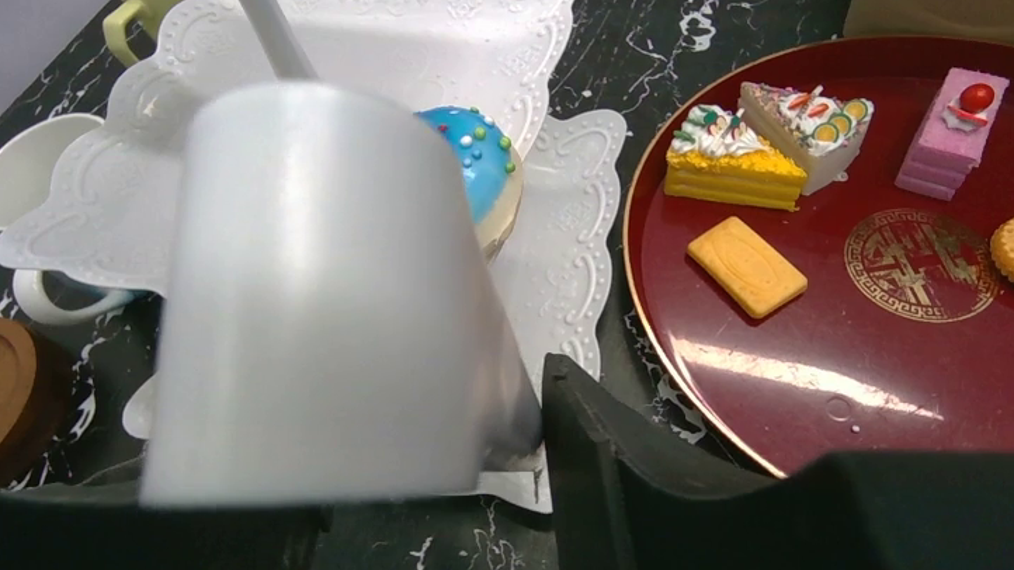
Question: If a tape measure were stretched from the pink cake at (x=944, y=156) to the pale mug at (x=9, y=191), which way would it unroll in the image, left or right?
Answer: left

Question: After rotating the frame by 180°, which direction from the pale mug, left or right, would you look to find the pink cake?
Answer: left

